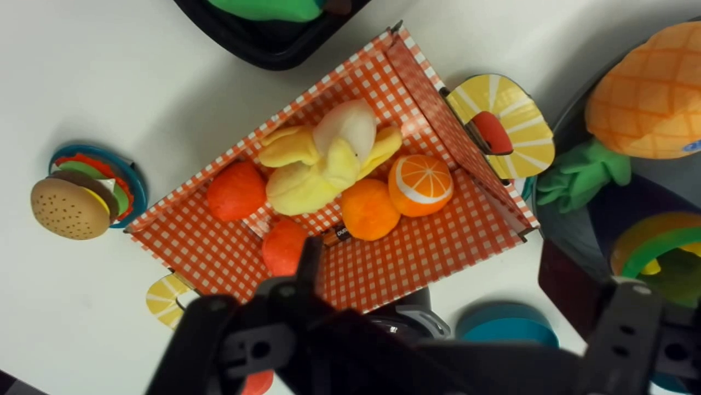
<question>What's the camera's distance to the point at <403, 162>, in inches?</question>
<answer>The depth is 13.7 in.</answer>
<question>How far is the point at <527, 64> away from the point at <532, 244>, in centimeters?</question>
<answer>About 19.3 cm.</answer>
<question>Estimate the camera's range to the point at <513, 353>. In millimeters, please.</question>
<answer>I'd say 93 mm.</answer>
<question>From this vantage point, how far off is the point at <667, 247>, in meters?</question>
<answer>Approximately 0.273 m.</answer>
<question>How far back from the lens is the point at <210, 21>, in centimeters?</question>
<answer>Close to 30.0 cm.</answer>
